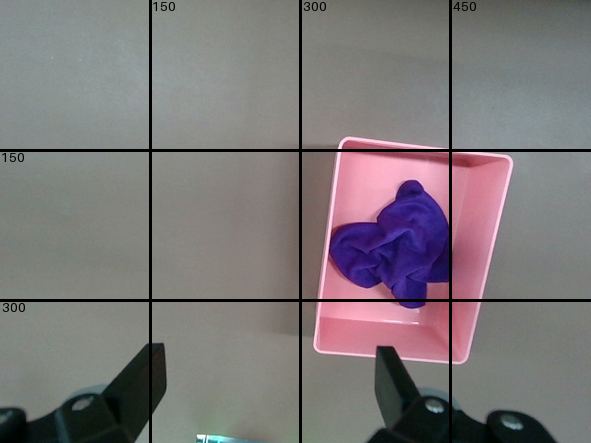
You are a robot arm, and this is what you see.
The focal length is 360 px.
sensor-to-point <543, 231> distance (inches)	23.6
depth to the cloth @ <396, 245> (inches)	23.0
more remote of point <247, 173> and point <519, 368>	point <519, 368>
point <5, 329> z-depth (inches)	24.5
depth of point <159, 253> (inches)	23.4
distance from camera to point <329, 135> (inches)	22.1
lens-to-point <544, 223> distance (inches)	23.5
